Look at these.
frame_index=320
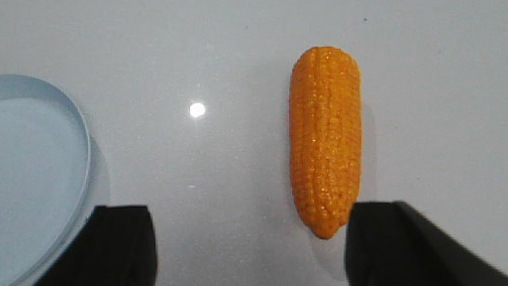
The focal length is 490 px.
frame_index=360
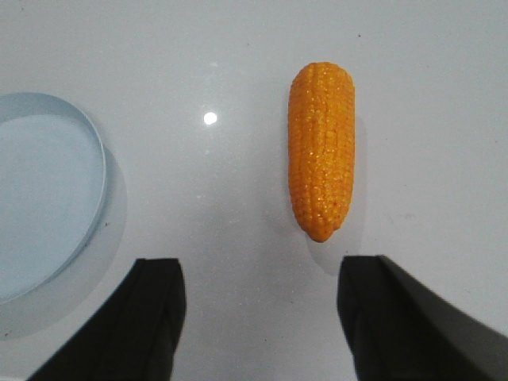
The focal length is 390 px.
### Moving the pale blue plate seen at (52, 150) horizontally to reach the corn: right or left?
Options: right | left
right

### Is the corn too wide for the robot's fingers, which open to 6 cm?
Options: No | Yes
No

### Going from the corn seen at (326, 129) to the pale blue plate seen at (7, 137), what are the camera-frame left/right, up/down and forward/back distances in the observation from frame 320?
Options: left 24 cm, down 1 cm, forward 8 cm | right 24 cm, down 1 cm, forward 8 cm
left 24 cm, down 1 cm, forward 8 cm

